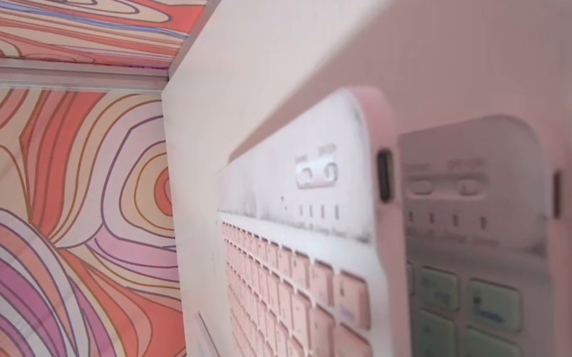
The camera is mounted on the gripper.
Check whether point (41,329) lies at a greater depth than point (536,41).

yes

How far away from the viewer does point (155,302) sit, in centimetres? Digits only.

70.2

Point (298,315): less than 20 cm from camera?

yes

